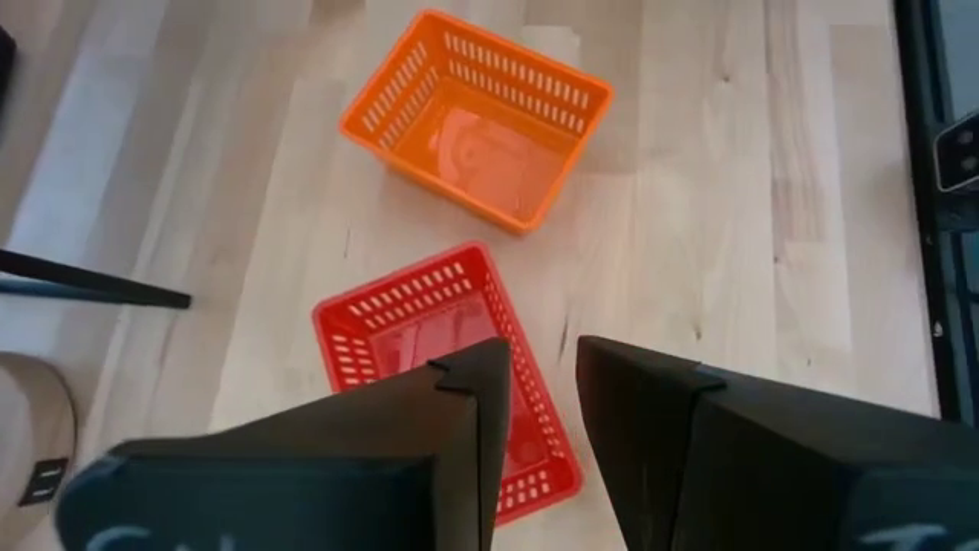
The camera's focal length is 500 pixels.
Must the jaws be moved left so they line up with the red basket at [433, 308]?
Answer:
yes
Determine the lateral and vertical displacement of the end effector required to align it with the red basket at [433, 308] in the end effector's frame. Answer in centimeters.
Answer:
5.3 cm to the left / 8.1 cm down
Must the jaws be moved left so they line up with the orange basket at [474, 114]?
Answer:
yes
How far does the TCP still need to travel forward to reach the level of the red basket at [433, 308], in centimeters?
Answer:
22.3 cm
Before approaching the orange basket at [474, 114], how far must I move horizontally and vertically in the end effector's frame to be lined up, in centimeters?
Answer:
2.6 cm to the left / 4.6 cm up
